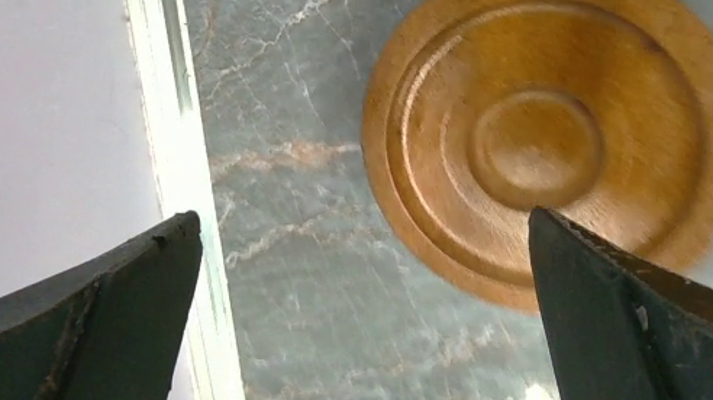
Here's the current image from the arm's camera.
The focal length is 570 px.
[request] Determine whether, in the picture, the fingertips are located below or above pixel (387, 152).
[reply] below
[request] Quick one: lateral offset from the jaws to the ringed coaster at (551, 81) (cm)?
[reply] right by 5.4
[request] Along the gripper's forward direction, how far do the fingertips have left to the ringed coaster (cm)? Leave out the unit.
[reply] 3.8
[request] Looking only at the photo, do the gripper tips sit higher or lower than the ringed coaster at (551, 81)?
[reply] lower
